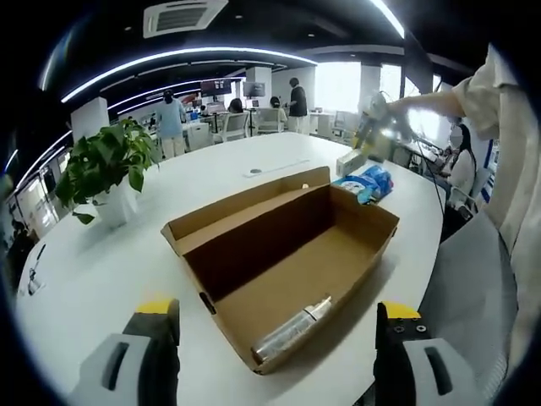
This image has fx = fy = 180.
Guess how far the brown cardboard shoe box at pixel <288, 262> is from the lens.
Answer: 29.2 cm
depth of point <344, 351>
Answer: 17.2 cm
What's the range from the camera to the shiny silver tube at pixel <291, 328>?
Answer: 17.7 cm
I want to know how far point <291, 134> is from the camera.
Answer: 121.7 cm
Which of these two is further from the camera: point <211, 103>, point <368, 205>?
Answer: Point <211, 103>
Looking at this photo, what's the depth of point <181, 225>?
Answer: 31.6 cm
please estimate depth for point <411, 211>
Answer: 42.3 cm
